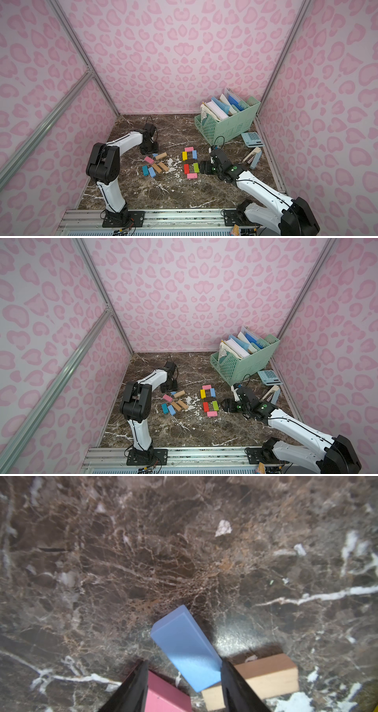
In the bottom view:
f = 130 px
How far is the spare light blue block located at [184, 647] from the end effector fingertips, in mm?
It measures 16 mm.
